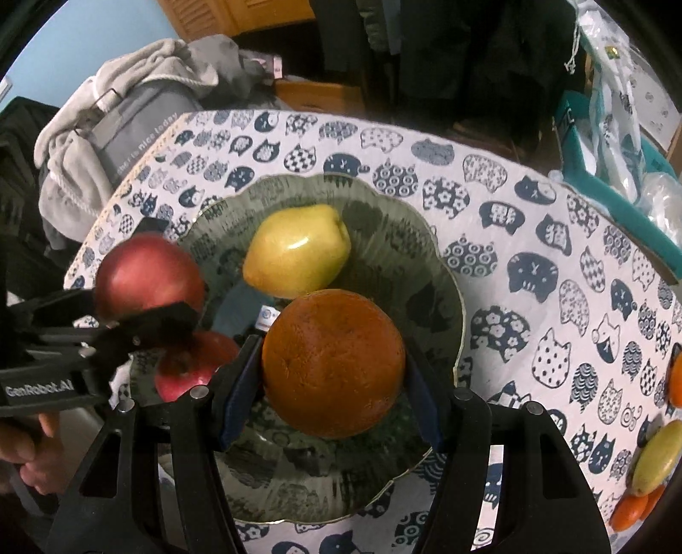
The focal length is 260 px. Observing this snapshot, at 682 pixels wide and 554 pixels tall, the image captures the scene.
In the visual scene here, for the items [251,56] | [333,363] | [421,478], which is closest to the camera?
[333,363]

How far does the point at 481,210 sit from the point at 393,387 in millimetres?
167

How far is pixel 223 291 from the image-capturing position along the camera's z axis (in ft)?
0.761

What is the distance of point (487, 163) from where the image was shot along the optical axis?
0.192m

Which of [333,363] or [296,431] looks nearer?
[333,363]

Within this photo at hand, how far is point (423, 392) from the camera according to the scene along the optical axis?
3.11 inches

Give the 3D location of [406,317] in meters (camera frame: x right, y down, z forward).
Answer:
(0.053, 0.029, 0.175)

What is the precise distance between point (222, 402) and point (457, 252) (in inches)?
7.03

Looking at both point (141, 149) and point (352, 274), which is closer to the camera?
point (352, 274)

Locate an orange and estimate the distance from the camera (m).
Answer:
[333,362], 0.085 m

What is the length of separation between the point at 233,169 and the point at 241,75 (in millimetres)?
477

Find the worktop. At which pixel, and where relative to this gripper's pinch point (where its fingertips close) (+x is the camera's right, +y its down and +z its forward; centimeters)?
[533,238], offset (15.1, -6.4, 2.3)

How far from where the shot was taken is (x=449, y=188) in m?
0.199

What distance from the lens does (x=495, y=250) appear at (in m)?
0.165

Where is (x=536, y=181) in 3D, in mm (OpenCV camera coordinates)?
(183, -83, 169)

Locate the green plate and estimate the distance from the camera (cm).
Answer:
[443, 272], 13.2 cm

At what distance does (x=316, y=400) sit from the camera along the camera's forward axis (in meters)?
0.083

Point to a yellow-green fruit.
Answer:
(657, 458)

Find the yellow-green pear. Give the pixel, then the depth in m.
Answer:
[299,251], 0.167 m

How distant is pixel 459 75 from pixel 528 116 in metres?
0.176

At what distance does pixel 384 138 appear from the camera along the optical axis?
9.00 inches

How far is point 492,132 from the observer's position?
19.43 inches
